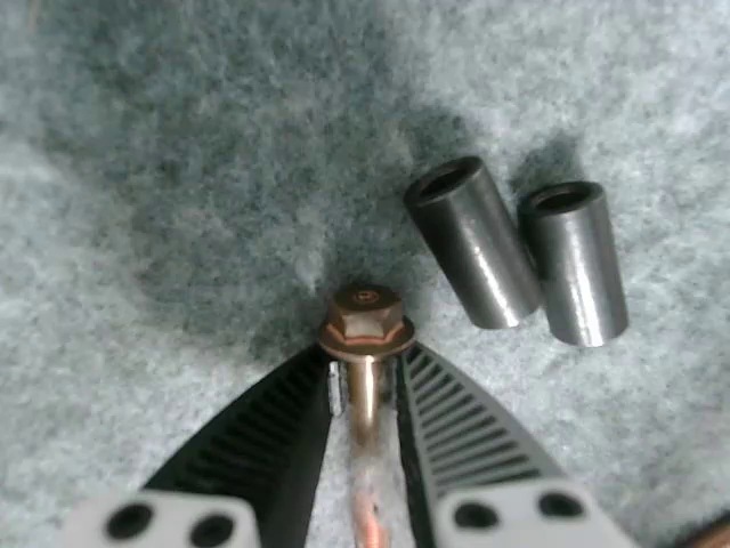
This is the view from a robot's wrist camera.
- How far is the copper bolt at (365, 322) to the spot at (171, 364)?
- Roughly 4.2 cm
- Please identify which of the copper bolt at (365, 322) and the spot at (545, 404) is nearest the camera.
- The copper bolt at (365, 322)
- Give me the depth of the spot at (569, 134).
- Roughly 11.7 cm
- Can you tell me whether the spot at (27, 222) or the spot at (519, 325) is closer to the camera?
- The spot at (27, 222)
